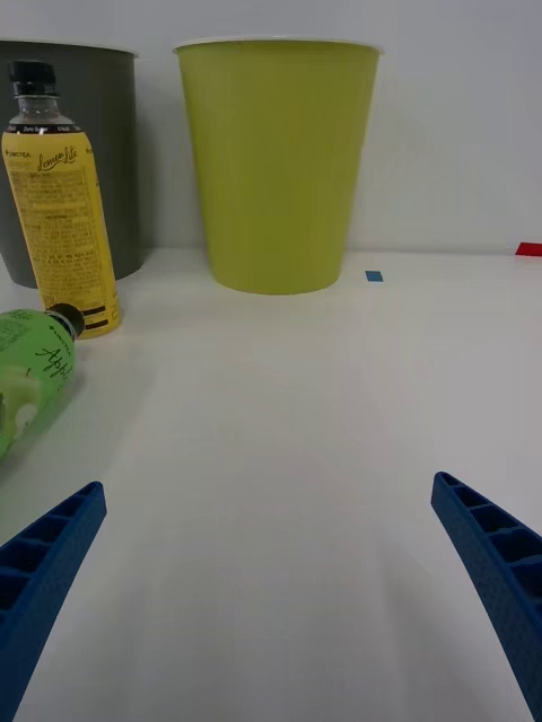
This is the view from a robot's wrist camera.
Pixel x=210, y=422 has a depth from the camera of 0.293 m.
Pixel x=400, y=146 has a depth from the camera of 0.555 m.
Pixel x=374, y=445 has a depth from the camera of 0.276 m.
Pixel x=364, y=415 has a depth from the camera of 0.301 m.
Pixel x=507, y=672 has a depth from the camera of 0.166 m.
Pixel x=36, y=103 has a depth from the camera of 0.312 m.
